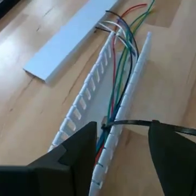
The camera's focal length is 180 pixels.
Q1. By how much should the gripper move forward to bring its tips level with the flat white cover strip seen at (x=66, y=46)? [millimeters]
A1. 206 mm

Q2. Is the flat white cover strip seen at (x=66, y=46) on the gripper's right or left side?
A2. left

